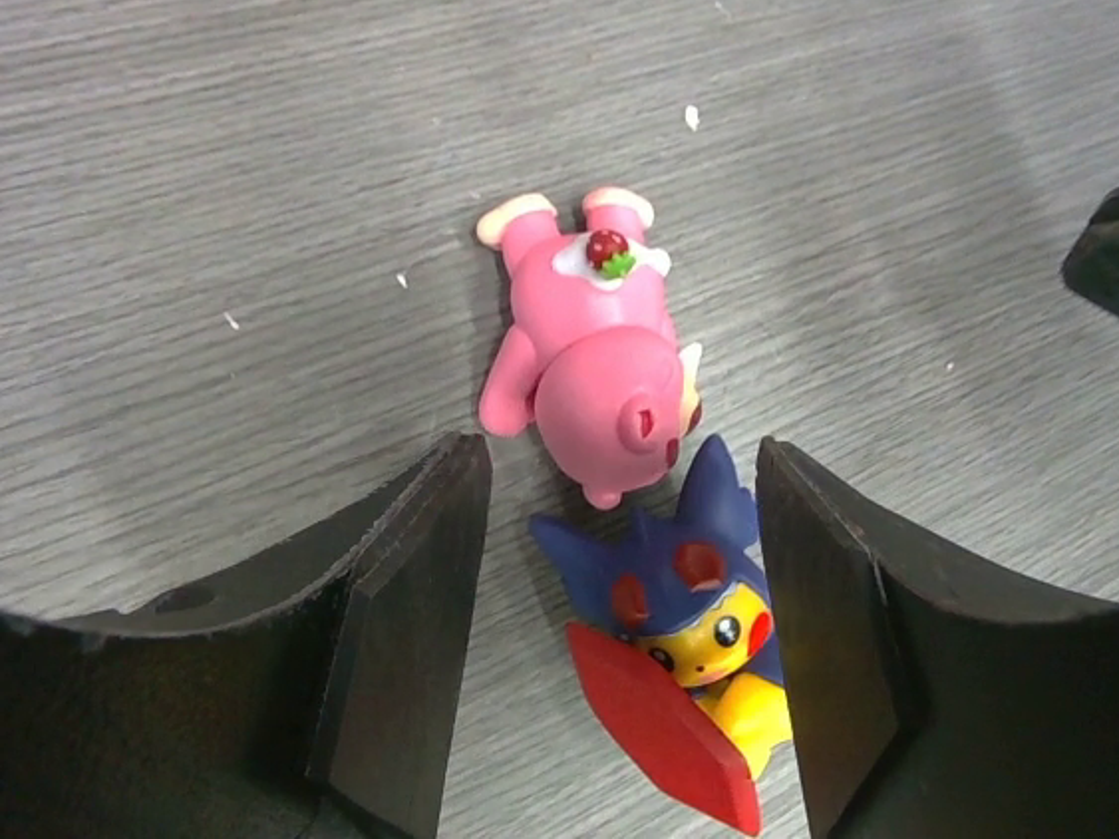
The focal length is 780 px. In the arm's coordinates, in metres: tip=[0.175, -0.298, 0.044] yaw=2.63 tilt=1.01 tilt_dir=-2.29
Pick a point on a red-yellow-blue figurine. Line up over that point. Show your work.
Red-yellow-blue figurine: pixel (686, 651)
Going straight down, the gripper lands at: (620, 461)
Offset right in the image ≈ 0.014 m
Offset up in the image ≈ -0.037 m
Image right, in the arm's axes = (cos(yaw), sin(yaw)) = (cos(2.63), sin(2.63)) = (-0.872, 0.490)
Image up, in the arm's axes = (-sin(yaw), cos(yaw)) = (-0.490, -0.872)
Move = offset right × image right + offset up × image up = 0.014 × (-0.872, 0.490) + (-0.037) × (-0.490, -0.872) = (0.006, 0.039) m
Target = tip + move = (0.175, -0.298) + (0.006, 0.039) = (0.181, -0.259) m
Length of the move = √(0.006² + 0.039²) = 0.039 m
Lined up before the move (within 0.02 m)? 0.039 ≥ 0.02, so no
